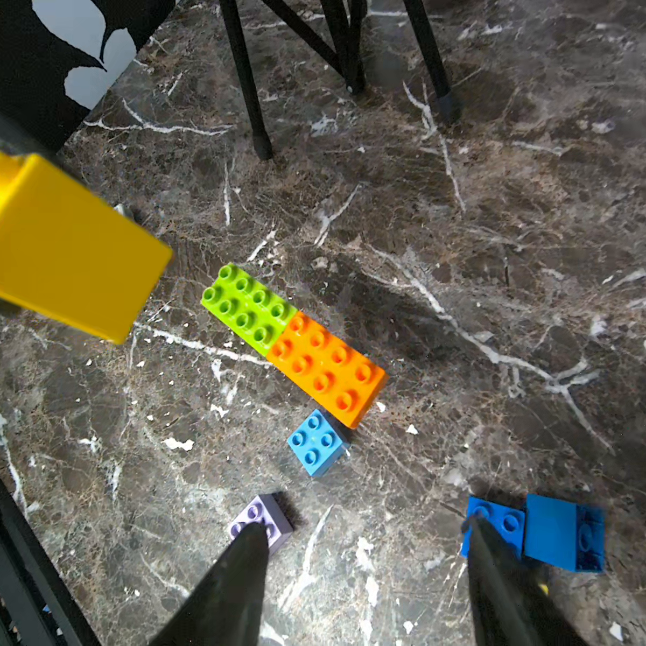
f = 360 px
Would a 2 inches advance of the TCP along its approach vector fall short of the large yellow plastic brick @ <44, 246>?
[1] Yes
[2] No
2
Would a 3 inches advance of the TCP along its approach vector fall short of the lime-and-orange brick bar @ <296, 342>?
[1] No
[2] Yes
2
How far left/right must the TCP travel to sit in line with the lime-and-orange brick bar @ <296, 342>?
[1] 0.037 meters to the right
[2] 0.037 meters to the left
2
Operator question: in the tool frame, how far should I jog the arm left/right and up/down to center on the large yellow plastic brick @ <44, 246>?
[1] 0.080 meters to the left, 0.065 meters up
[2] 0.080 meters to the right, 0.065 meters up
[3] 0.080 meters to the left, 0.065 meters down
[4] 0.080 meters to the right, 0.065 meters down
1
